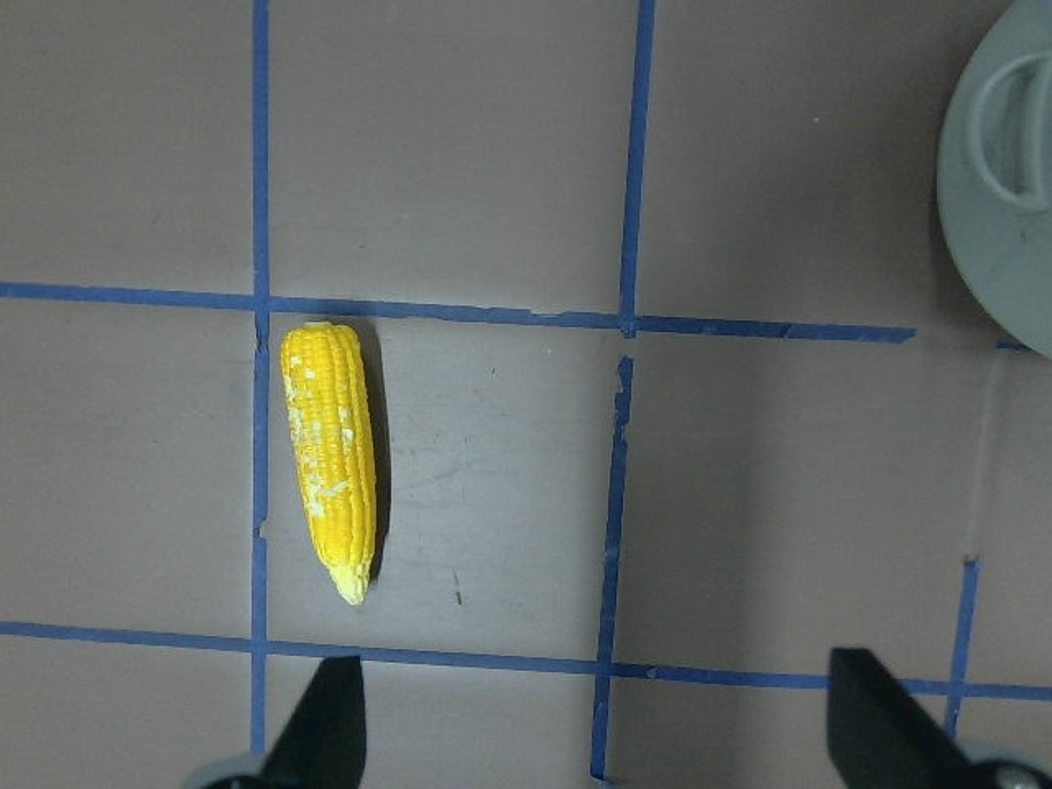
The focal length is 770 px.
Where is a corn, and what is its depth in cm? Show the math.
Location: (322, 373)
Opposite edges: (316, 323), (355, 603)
Span in the image = √((355 − 316)² + (603 − 323)²) = 283 px
Actual span ≈ 18.0 cm
Depth = focal length × actual span / span in the image = 770 × 18.0 / 283 = 49.0 cm
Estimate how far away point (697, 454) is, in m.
0.499
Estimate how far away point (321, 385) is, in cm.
46.2
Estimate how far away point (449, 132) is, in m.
0.471
